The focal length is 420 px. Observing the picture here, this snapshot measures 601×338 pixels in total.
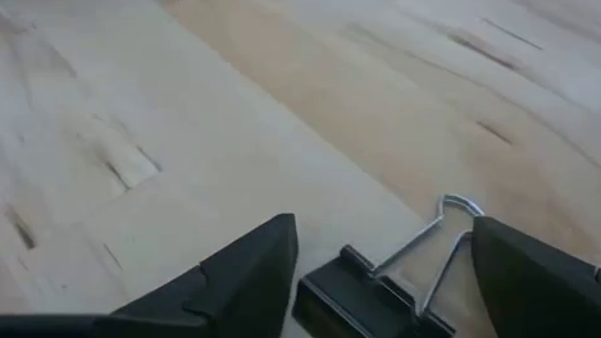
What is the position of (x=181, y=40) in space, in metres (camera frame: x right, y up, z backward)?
(-0.044, 0.048, -0.158)

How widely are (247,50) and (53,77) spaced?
0.07 meters

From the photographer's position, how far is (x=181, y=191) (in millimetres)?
120

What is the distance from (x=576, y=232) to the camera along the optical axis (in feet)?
0.35

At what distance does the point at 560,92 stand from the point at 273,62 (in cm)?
10.2

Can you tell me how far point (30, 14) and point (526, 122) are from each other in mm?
188

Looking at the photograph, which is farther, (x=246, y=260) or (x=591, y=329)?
(x=246, y=260)

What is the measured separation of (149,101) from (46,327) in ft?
0.37

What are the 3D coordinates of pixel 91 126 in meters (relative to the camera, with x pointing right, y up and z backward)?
(-0.064, 0.013, -0.135)

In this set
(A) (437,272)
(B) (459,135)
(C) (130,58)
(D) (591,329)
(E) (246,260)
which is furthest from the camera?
(C) (130,58)

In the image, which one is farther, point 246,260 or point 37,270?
point 37,270

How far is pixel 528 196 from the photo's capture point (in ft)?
0.37

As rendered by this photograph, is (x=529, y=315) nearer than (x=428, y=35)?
Yes

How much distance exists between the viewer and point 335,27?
0.16 meters

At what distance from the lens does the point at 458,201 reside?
0.11 metres

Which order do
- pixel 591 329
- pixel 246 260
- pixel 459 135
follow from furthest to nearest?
pixel 459 135 > pixel 246 260 > pixel 591 329

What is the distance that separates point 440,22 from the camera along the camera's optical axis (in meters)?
0.16

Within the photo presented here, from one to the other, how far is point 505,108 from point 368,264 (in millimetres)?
73

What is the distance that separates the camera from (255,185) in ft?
0.40

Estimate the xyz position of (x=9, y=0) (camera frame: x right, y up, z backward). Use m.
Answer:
(-0.115, 0.067, -0.175)

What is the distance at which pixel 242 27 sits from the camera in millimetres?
161

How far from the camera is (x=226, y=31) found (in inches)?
6.33

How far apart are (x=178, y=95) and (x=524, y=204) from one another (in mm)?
113
